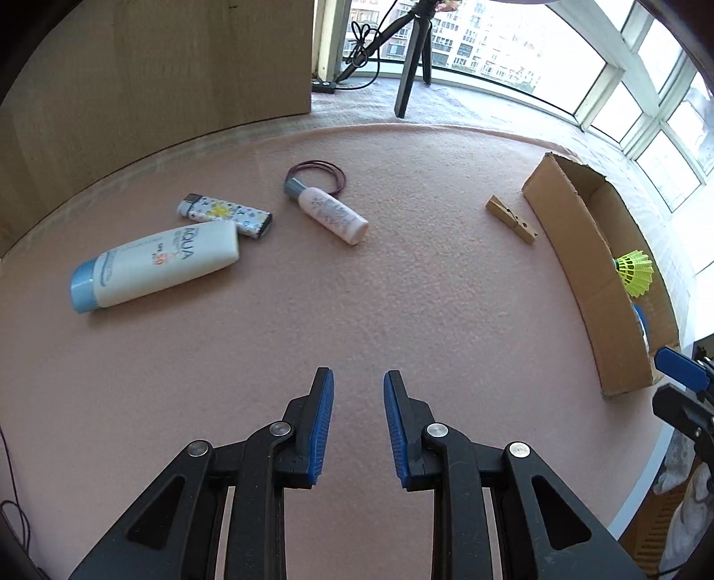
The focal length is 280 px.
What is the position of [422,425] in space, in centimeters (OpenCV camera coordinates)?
(2.0, 3.9, 8.1)

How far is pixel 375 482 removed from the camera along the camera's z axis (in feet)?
0.414

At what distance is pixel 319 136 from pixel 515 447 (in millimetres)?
280

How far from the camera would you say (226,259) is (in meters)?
0.150

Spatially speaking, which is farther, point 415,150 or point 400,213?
point 415,150

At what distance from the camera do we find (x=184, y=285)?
0.153 metres

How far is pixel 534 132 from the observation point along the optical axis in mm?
370

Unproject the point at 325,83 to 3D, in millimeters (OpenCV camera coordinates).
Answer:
(-46, -302, 284)

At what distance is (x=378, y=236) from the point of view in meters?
0.190

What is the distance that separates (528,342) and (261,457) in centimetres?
19.0

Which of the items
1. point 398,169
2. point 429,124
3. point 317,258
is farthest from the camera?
point 429,124

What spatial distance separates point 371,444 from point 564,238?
26.2 cm

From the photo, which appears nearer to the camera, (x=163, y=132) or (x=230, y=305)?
(x=230, y=305)

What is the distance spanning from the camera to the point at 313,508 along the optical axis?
0.379ft

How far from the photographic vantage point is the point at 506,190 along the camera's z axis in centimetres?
24.6

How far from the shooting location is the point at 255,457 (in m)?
0.061

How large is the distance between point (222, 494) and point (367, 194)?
0.210 meters

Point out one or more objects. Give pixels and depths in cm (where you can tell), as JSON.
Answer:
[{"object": "hair bands", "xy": [321, 173]}, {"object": "pink worktop", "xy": [401, 290], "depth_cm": 17.5}, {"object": "clothespin", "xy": [512, 219], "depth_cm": 21.7}, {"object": "lighter", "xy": [225, 213], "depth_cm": 16.8}, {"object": "small pink bottle", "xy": [329, 209], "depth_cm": 18.0}]
